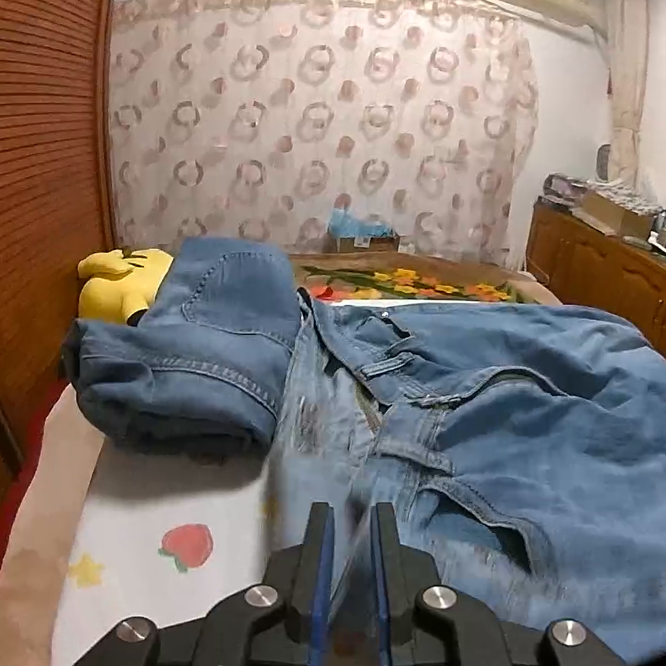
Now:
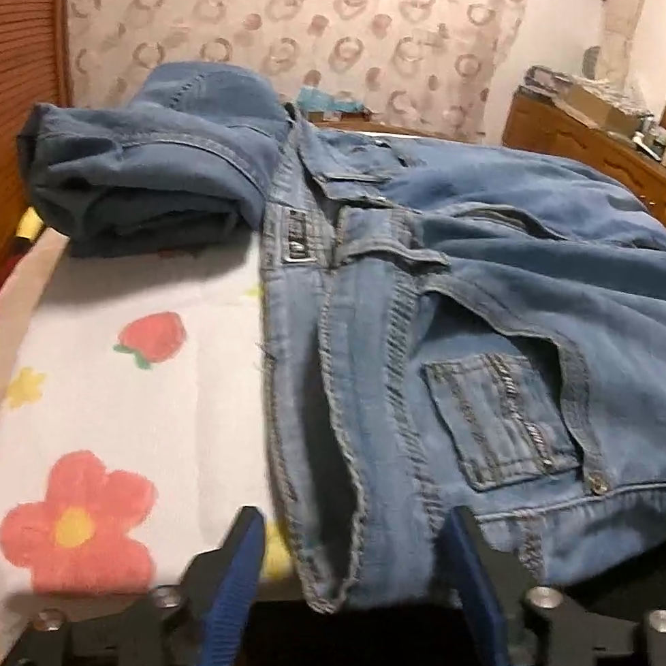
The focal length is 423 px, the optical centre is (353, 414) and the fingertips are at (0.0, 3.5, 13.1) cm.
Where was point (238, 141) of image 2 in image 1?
[250, 366]
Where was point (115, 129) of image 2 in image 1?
[146, 350]
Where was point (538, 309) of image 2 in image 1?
[517, 503]
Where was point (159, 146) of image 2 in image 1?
[183, 376]
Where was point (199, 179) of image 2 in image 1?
[217, 411]
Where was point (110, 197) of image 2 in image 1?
[145, 415]
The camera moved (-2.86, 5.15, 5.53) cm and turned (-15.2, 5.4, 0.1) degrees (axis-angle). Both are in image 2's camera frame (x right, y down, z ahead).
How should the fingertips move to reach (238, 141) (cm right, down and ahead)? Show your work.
In image 1: (250, 366)
Lens distortion: too large to triangulate
Depth ≈ 19.8 cm
Right of the camera ≈ -6.6 cm
Down from the camera ≈ -15.6 cm
From the fingertips = (right, down, depth) − fingertips = (-6.6, -15.6, 19.8) − (0.0, 3.5, 13.1) = (-6.6, -19.1, 6.7) cm
Between the fingers? no
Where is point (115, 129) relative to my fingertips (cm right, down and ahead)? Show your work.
In image 1: (146, 350)
Lens distortion: too large to triangulate
Depth ≈ 16.4 cm
Right of the camera ≈ -13.1 cm
Down from the camera ≈ -15.7 cm
From the fingertips = (right, down, depth) − fingertips = (-13.1, -15.7, 16.4) − (0.0, 3.5, 13.1) = (-13.1, -19.2, 3.3) cm
Between the fingers? no
